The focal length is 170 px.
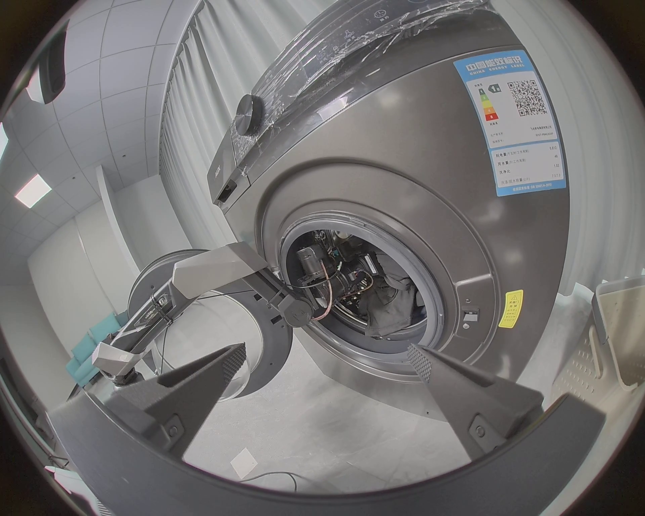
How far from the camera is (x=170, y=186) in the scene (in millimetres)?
2421

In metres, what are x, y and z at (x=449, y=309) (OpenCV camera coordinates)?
(0.154, 0.064, 0.179)

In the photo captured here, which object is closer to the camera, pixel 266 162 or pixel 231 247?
pixel 266 162

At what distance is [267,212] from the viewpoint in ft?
0.991

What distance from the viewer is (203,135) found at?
1.111m

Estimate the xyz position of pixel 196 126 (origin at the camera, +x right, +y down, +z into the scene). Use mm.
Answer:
(-1124, -1168, 1105)

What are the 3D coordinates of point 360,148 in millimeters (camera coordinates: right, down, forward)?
(35, -103, 147)

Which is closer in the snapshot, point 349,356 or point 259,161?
point 259,161

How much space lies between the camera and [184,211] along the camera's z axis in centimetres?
240.7

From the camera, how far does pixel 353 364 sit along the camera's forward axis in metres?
0.408

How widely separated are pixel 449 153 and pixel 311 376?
0.840 m

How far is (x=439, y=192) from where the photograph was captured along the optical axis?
0.127 metres

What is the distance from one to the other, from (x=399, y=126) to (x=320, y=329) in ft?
1.389

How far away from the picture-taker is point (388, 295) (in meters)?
0.406

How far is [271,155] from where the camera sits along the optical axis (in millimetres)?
211

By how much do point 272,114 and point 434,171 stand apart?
0.617 feet

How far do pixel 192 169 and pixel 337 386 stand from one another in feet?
7.499

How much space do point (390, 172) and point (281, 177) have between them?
0.493 feet

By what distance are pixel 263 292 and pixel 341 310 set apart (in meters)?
0.246

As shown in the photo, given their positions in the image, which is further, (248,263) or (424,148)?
(248,263)

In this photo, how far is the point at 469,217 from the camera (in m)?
0.120

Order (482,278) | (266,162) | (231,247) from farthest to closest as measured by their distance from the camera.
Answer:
1. (231,247)
2. (266,162)
3. (482,278)

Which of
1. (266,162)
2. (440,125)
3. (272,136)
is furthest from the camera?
(266,162)
